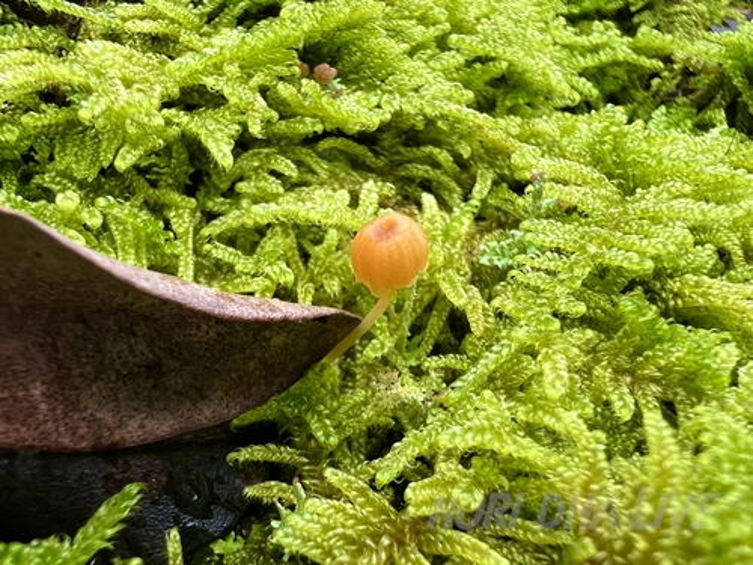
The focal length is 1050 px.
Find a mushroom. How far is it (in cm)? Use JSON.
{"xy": [384, 265], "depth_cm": 9.4}
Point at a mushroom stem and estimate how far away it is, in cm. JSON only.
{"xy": [360, 327], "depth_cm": 9.9}
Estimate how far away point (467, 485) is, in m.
0.090
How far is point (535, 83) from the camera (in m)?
0.122
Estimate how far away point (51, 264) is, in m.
0.079
